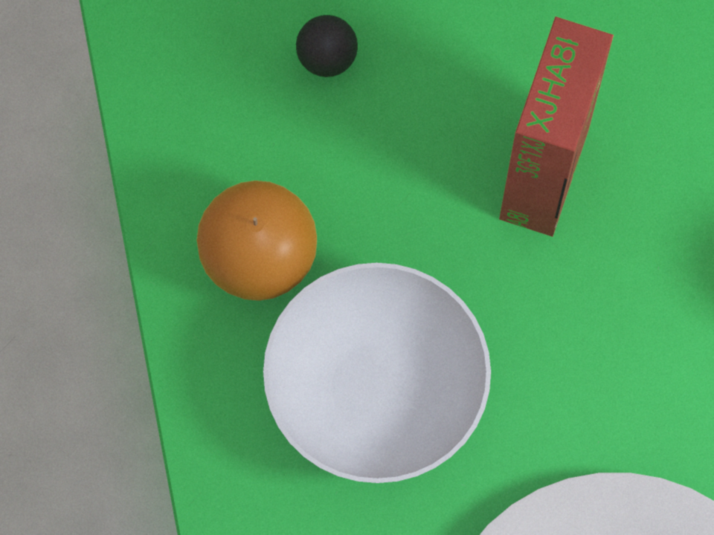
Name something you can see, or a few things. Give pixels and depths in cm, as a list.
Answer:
- ball (326, 45): 187.9 cm
- box (554, 125): 171.8 cm

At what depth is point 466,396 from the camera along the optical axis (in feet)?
6.000

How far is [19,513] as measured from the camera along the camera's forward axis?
101.40 inches

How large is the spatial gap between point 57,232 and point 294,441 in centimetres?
90.8

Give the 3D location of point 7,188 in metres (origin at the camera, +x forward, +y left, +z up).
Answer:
(2.668, 0.338, 0.077)

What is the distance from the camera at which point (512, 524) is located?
180.7cm

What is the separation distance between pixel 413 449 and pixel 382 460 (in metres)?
0.022

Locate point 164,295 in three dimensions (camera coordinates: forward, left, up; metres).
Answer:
(1.871, 0.130, -0.019)

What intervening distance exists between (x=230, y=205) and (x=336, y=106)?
5.36 inches

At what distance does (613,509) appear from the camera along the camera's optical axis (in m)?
1.816

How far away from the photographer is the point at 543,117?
171.9cm

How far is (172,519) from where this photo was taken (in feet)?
8.448

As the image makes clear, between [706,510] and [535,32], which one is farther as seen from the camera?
[535,32]

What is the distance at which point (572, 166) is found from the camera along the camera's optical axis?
5.852 feet

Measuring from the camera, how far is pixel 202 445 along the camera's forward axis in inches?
72.47

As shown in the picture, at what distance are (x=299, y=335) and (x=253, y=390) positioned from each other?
1.95 inches
